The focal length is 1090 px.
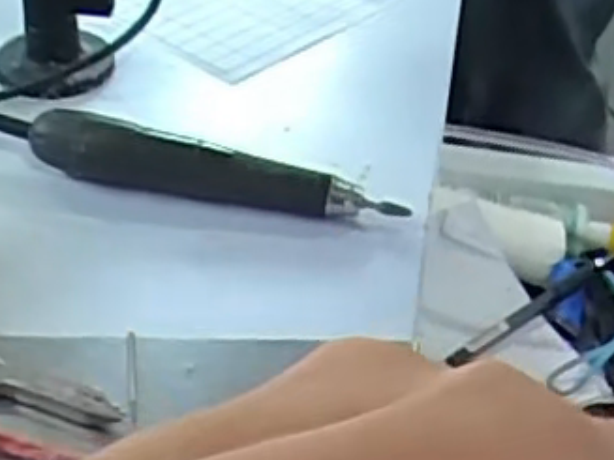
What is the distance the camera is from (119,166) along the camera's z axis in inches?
18.94

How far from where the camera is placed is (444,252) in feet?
2.095

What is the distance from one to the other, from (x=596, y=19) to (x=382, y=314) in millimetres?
1047

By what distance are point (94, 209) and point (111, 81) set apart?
0.129 m

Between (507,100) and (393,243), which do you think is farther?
(507,100)

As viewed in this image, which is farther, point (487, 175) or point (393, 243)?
point (487, 175)

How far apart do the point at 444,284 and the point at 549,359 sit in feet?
0.236

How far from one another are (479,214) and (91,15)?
0.271 meters

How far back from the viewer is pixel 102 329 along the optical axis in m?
0.419

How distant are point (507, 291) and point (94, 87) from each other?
0.275 m

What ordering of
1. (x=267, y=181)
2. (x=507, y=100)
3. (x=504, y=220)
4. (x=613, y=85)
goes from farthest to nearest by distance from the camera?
(x=613, y=85), (x=507, y=100), (x=504, y=220), (x=267, y=181)

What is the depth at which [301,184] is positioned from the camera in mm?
473

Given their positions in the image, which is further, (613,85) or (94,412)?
(613,85)

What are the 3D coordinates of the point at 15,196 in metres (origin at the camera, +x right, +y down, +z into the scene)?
(-0.131, -0.015, 0.487)

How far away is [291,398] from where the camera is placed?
0.447 ft

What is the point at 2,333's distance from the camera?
41.0 cm

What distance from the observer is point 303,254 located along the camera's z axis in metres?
0.460

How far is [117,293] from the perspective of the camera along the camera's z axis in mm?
443

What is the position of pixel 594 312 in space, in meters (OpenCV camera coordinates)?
(0.171, 0.049, 0.658)

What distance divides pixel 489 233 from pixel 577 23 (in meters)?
0.761

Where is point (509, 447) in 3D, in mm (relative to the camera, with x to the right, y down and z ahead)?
(23, 24, 123)

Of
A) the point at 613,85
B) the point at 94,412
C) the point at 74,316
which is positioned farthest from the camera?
the point at 613,85

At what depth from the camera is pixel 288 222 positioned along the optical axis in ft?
1.541
